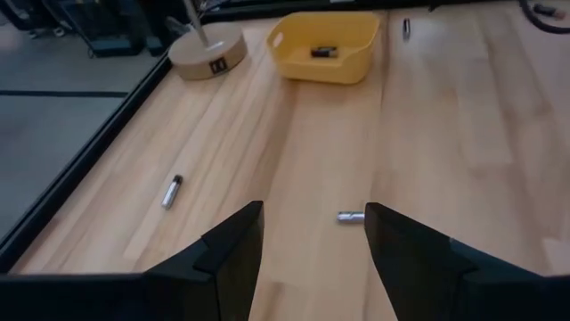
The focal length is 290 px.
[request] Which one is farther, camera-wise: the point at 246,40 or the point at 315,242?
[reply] The point at 246,40
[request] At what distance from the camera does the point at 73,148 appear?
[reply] About 71.5 inches
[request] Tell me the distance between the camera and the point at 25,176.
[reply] About 68.0 inches
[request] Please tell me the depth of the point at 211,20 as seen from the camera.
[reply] About 24.7 inches
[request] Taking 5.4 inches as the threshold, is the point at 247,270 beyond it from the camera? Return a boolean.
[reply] False
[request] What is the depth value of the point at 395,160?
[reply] About 12.6 inches
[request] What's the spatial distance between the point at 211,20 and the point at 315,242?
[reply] About 21.9 inches
